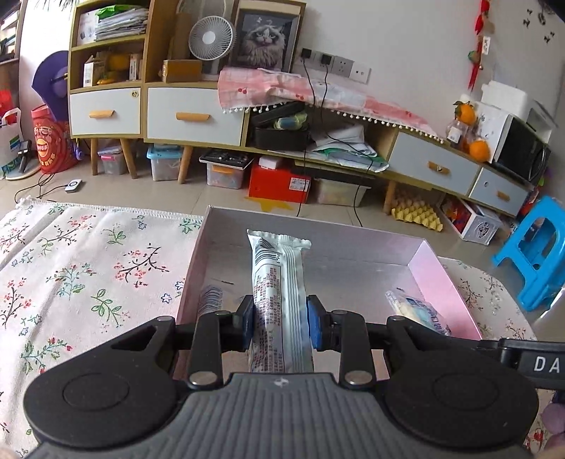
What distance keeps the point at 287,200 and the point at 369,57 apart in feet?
2.440

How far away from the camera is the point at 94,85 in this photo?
68.3 cm

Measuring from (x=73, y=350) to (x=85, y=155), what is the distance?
1.151 m

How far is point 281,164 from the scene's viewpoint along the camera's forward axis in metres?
0.956

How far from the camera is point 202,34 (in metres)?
0.706

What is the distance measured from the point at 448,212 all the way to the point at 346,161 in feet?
2.532

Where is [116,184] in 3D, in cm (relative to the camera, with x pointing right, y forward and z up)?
(-67.7, 91.7, 23.2)

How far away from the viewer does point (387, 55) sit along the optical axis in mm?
874

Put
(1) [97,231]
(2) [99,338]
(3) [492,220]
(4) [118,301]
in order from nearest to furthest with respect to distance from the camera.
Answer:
(2) [99,338] → (4) [118,301] → (1) [97,231] → (3) [492,220]

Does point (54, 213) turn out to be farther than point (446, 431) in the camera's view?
Yes

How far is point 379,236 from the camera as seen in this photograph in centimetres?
27.9

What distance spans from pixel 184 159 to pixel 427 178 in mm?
977

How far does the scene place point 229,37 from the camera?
0.718 metres

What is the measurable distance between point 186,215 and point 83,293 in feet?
0.495

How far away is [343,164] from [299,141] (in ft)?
0.567

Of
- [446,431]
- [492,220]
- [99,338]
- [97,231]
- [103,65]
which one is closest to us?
[446,431]

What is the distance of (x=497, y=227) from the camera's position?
1.034m

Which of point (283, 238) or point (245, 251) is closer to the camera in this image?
point (283, 238)

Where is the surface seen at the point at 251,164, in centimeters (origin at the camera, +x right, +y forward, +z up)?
(-11.4, 101.0, 29.9)

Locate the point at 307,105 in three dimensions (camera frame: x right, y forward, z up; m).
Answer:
(0.097, 0.852, 0.481)

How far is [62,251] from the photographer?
0.684 feet

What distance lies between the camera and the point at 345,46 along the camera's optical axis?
0.864m

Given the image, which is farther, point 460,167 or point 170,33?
point 460,167
